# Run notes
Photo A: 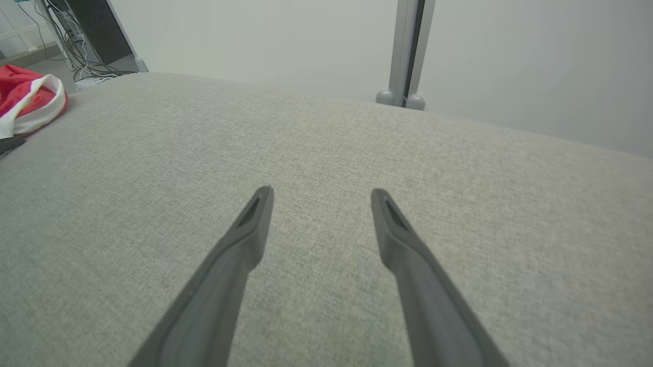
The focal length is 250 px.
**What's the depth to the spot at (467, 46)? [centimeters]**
44.6 centimeters.

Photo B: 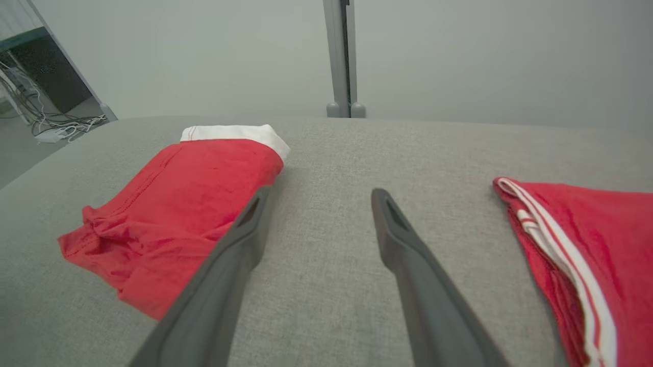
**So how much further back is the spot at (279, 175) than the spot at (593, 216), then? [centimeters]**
Just about 10.5 centimeters.

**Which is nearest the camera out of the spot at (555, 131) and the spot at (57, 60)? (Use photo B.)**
The spot at (555, 131) is closest.

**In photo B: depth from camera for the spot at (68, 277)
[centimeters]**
Estimated at 22.3 centimeters.

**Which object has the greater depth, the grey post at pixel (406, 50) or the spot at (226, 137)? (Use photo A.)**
The grey post at pixel (406, 50) is deeper.

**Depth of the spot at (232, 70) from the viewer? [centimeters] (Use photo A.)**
The spot at (232, 70) sits about 76.6 centimeters away.

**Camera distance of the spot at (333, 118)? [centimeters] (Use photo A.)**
Maybe 26.2 centimeters.

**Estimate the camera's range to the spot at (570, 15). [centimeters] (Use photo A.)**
35.1 centimeters from the camera.

